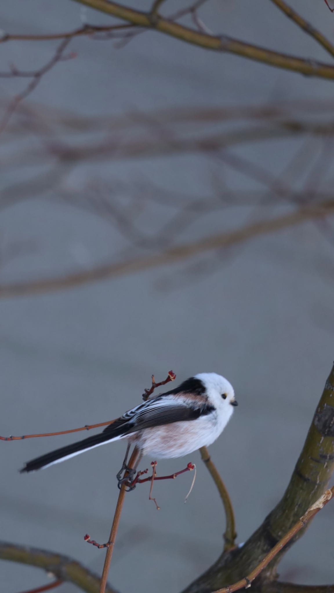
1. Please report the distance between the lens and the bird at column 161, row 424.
46.2 centimetres
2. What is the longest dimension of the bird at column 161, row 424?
13.3 centimetres
